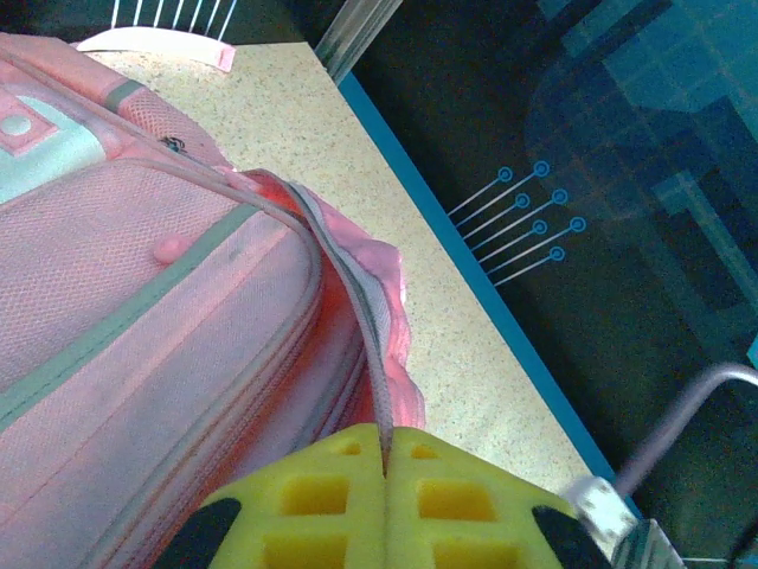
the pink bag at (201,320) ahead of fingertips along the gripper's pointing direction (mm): 67
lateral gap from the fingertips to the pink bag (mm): 64 left
